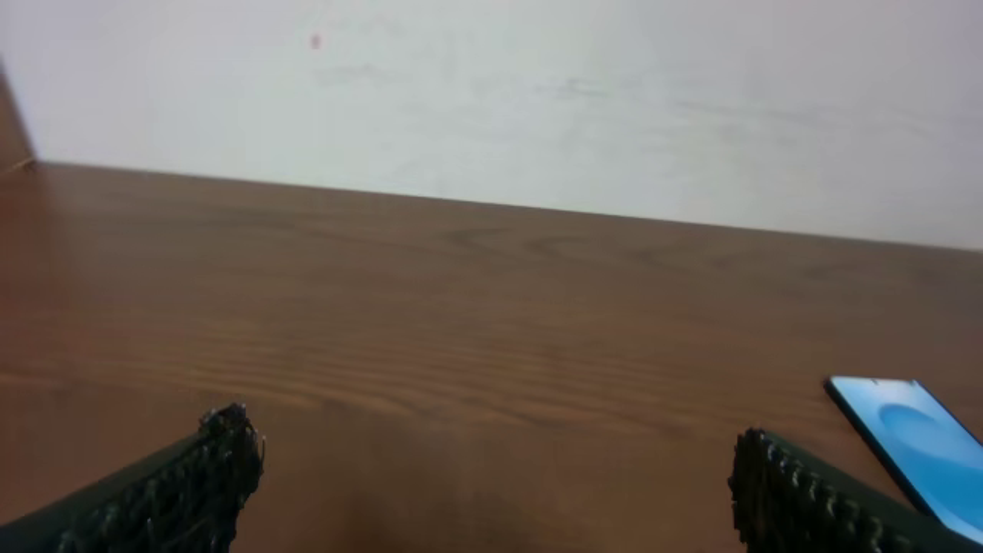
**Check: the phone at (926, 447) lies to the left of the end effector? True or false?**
False

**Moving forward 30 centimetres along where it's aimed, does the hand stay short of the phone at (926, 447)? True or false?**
False

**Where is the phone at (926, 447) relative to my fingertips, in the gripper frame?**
28.4 centimetres to the right; 17.1 centimetres down; 17.2 centimetres forward

